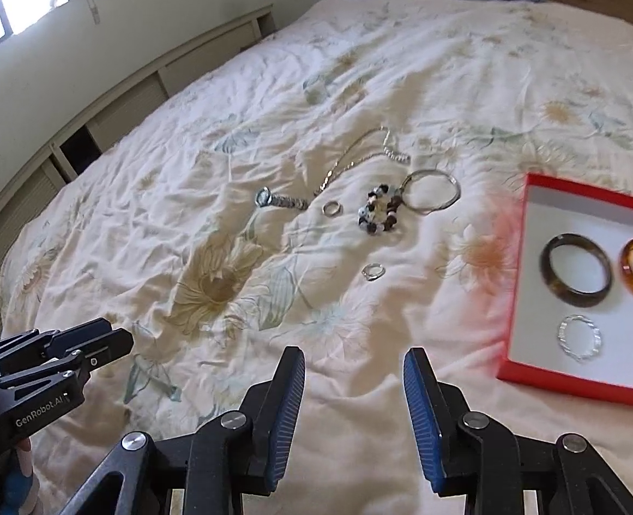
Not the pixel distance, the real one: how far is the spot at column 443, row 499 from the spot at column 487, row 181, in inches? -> about 12.2 inches
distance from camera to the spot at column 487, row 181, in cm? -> about 32.7 centimetres
